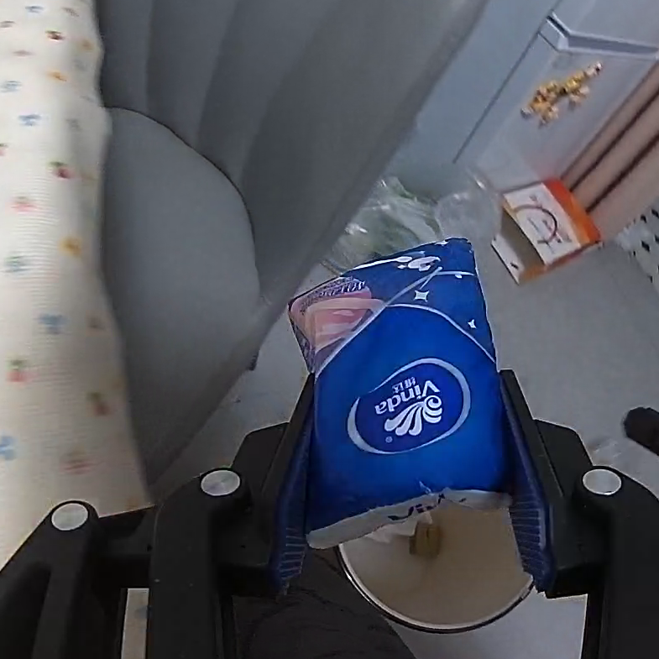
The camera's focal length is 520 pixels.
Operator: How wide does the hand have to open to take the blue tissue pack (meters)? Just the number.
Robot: 0.039
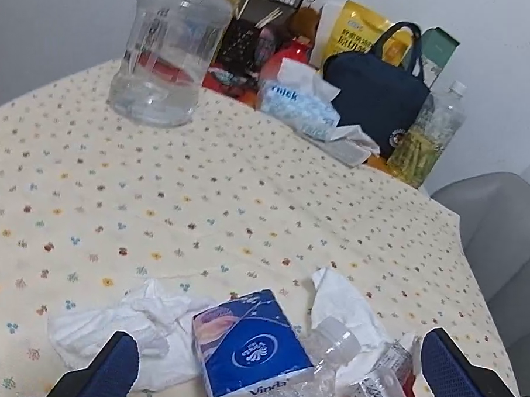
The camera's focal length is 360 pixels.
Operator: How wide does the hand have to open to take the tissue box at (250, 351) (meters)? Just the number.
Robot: 0.053
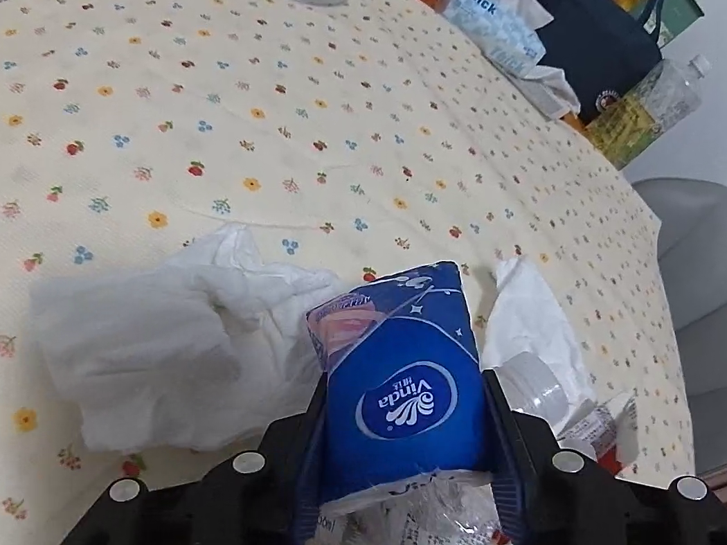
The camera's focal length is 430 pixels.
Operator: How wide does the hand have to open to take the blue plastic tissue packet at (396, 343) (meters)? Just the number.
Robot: 0.040
